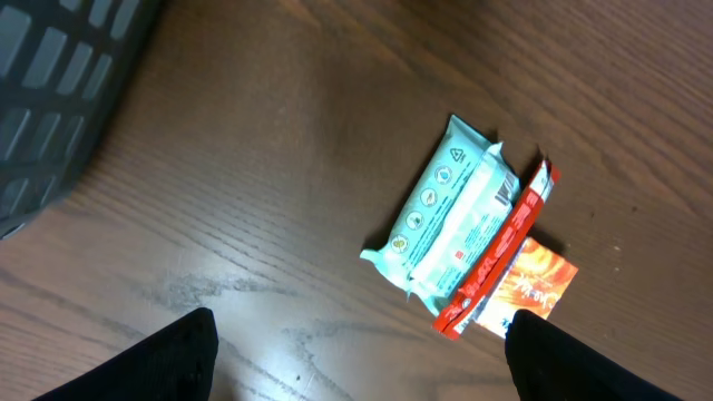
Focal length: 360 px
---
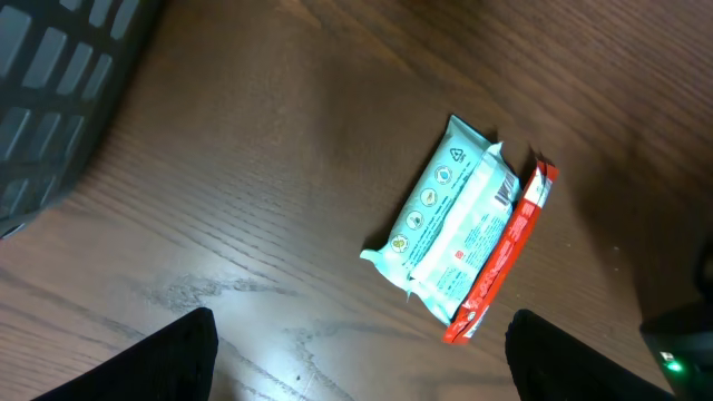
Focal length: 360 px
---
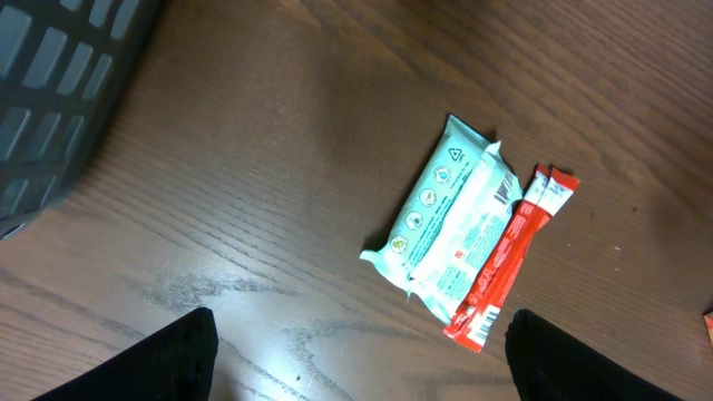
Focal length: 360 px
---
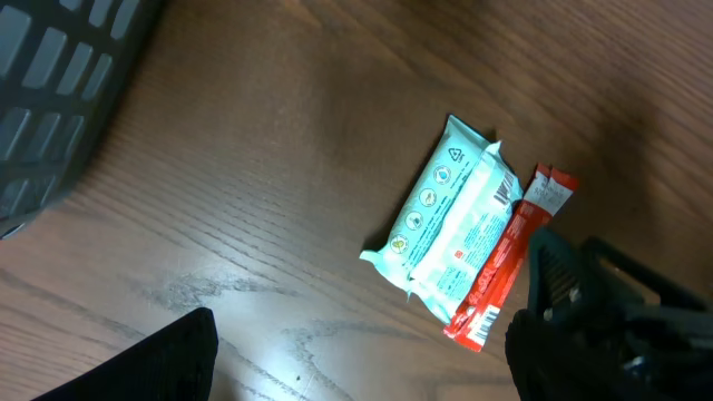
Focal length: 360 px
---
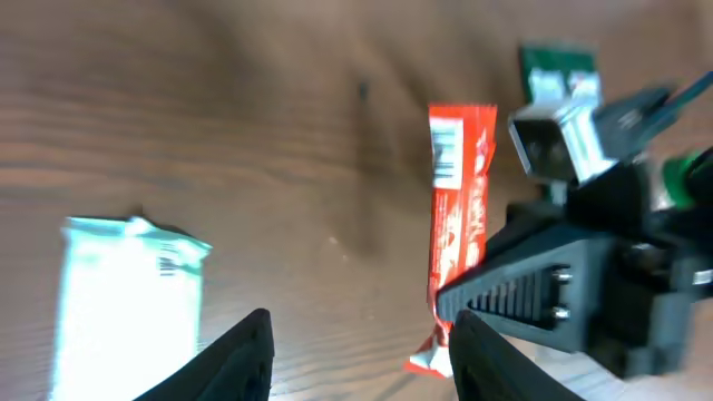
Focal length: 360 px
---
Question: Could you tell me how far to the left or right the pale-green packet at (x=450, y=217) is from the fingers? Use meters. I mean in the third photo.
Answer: Roughly 0.065 m to the right.

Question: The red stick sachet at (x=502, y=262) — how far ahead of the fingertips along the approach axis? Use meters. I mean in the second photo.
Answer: 0.147 m along the approach axis.

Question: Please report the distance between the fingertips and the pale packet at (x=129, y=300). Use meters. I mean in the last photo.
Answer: 0.194 m in a straight line.

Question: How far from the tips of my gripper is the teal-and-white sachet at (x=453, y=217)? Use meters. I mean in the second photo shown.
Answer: Estimated at 0.173 m.

